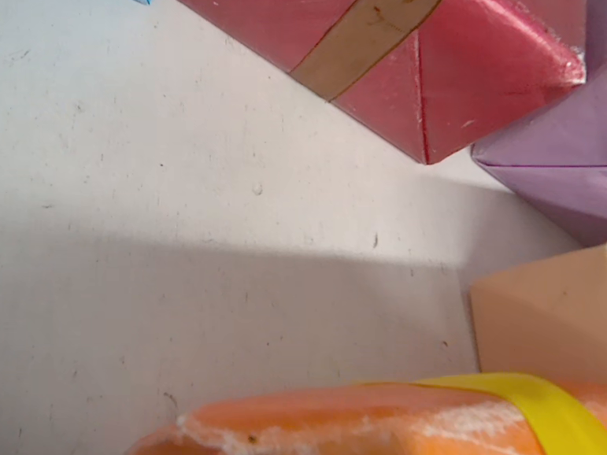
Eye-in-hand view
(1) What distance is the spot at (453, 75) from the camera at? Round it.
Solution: Maybe 8 inches.
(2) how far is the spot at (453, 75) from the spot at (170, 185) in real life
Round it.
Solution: Approximately 4 inches.
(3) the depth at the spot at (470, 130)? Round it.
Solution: The depth is 9 inches.
